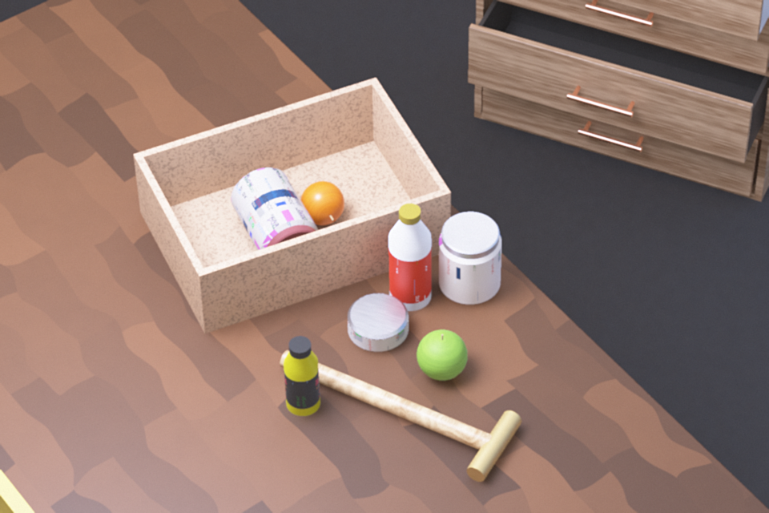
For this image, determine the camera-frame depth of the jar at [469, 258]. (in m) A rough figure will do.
3.5 m
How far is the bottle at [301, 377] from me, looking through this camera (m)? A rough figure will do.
3.4 m
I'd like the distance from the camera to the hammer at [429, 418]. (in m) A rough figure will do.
3.4 m
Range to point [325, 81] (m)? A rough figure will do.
5.1 m
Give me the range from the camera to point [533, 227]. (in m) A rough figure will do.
4.8 m
